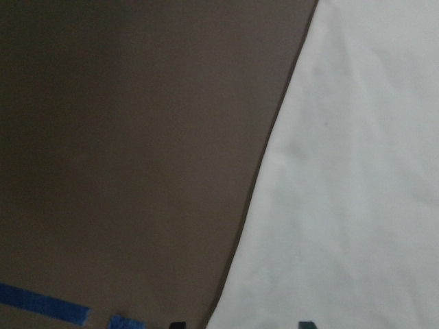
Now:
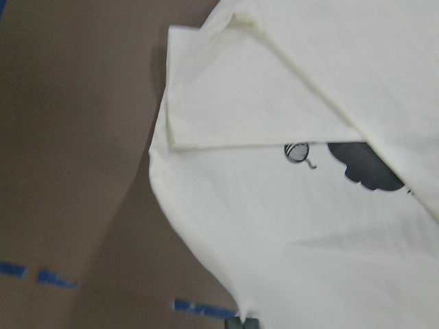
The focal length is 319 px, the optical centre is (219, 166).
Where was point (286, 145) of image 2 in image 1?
out of view
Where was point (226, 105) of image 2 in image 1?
out of view
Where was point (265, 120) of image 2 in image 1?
out of view
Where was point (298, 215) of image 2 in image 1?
out of view
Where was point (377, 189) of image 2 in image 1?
out of view
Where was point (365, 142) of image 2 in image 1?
out of view
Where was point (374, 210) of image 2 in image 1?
out of view
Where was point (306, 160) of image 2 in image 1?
out of view
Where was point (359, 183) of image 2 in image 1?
out of view
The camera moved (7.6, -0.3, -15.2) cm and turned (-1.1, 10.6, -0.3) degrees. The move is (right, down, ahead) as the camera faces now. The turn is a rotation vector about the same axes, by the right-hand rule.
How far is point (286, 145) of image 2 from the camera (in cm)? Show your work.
Match in image 1: out of view, so can't triangulate
Estimated depth ≈ 34.0 cm
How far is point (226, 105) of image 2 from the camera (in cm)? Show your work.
Match in image 1: out of view, so can't triangulate
Estimated depth ≈ 32.9 cm
